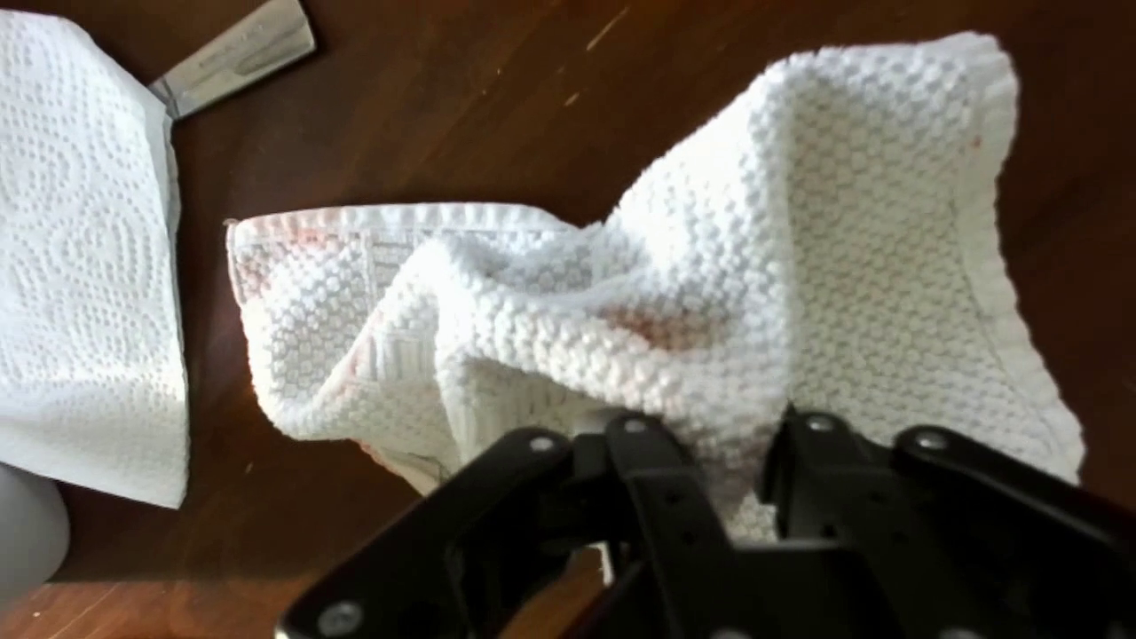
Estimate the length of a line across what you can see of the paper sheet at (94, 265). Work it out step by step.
Real size ≈ 15.7 cm
Edges: (94, 44), (94, 489)
Apparent size = 489 - 44 = 445 px
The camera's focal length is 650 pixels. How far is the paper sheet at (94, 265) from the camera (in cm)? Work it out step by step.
Depth = focal length * real size / apparent size = 650 * 15.7 / 445 = 22.9 cm
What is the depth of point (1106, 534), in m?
0.095
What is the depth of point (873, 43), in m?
0.173
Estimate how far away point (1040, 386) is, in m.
0.160
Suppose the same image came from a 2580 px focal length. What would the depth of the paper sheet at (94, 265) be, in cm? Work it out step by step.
Depth = focal length * real size / apparent size = 2580 * 15.7 / 445 = 91.0 cm
